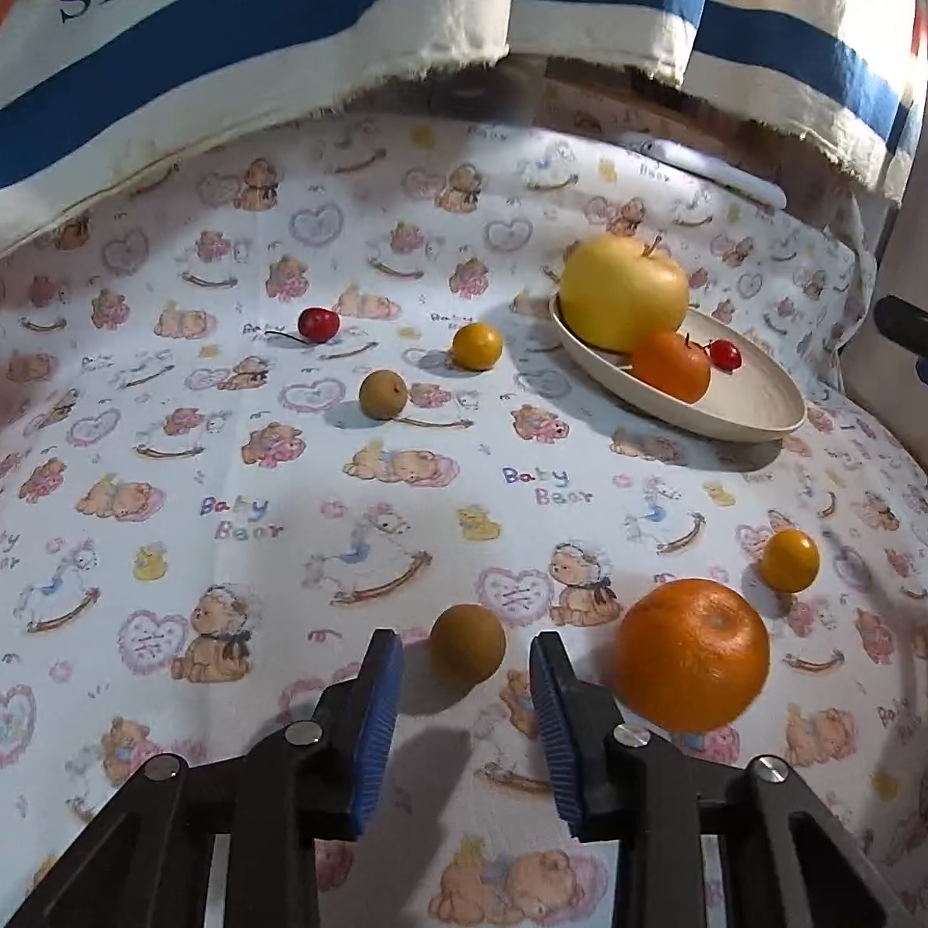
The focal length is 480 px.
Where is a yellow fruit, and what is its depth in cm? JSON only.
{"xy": [477, 345], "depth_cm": 25.5}
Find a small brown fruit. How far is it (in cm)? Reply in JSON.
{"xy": [467, 643], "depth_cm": 12.3}
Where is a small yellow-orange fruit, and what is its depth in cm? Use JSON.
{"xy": [788, 559], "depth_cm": 17.0}
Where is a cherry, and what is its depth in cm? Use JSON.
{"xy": [317, 322], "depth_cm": 26.4}
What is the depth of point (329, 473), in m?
0.200
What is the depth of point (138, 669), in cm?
12.8
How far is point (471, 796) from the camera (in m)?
0.120
